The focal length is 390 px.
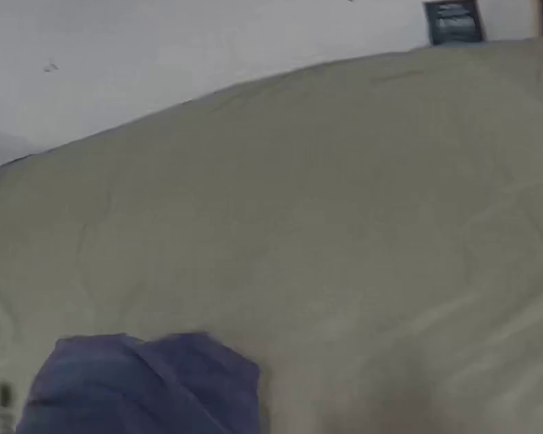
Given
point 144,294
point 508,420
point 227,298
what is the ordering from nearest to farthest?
point 508,420
point 227,298
point 144,294

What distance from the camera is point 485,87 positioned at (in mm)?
691

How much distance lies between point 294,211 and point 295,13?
815 mm

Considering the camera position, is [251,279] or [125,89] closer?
[251,279]

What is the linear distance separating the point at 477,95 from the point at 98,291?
0.728 m

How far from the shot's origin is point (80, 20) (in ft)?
3.481

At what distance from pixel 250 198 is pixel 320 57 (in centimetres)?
76.4

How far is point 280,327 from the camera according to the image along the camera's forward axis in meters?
0.365

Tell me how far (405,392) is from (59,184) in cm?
87.9

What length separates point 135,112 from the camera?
49.23 inches

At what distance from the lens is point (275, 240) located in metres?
0.472

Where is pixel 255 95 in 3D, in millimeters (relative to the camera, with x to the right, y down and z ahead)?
(-35, -311, 978)

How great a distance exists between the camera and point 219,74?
3.869 ft

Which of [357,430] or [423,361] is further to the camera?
[423,361]

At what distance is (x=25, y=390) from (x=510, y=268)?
0.546 meters

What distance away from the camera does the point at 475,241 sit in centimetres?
39.3

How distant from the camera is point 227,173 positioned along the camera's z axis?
65.0 centimetres

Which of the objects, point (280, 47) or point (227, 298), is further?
point (280, 47)

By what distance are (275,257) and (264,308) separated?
74 mm

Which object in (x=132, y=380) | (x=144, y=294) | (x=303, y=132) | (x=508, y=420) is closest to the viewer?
(x=508, y=420)

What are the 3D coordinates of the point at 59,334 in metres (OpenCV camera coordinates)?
(-0.263, 0.143, 0.423)

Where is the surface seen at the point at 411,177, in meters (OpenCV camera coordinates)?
(0.189, -0.056, 0.511)

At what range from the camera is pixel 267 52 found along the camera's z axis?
1.140 meters
